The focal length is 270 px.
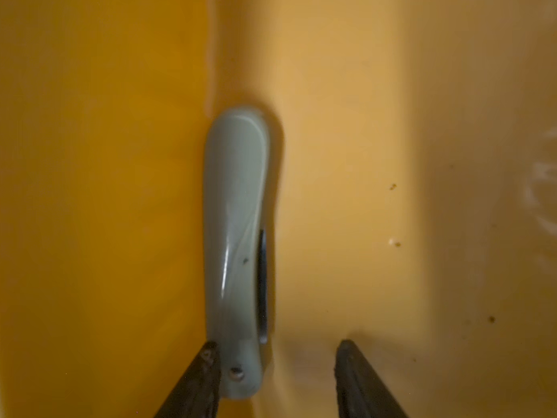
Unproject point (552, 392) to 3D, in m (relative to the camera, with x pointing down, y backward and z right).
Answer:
(0.060, -0.097, 0.095)

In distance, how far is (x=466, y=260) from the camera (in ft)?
0.301

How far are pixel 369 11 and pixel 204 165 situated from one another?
0.221 ft

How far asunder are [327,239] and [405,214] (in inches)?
1.05

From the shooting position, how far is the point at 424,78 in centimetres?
8.3

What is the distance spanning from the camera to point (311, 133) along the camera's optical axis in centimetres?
8.9

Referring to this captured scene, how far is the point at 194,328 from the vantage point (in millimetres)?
95

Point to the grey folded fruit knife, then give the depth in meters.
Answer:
[236, 237], 0.091 meters

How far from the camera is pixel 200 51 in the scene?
0.278 feet

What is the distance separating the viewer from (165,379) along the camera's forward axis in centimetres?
8.3

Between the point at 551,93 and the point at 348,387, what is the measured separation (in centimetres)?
10.1

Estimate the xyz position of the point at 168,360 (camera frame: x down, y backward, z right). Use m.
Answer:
(0.044, -0.084, -0.035)

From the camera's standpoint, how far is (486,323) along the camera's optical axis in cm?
9.5

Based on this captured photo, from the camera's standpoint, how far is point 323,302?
100 mm

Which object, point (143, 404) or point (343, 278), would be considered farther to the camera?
point (343, 278)

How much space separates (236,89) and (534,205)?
0.101m
